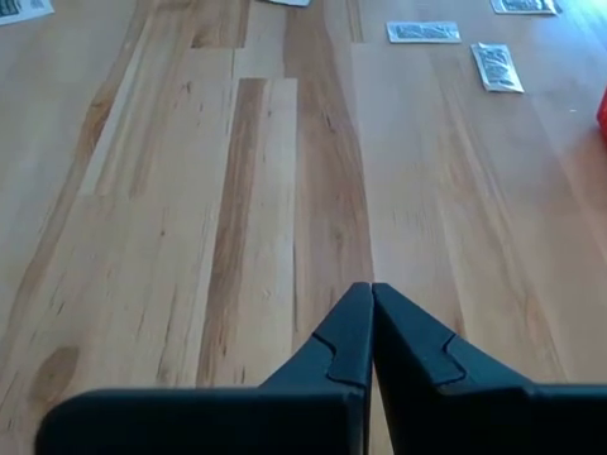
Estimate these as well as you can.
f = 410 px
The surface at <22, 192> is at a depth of 10.3 in.
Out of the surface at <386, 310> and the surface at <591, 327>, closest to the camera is the surface at <386, 310>.
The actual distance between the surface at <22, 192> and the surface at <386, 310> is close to 10.2 in.
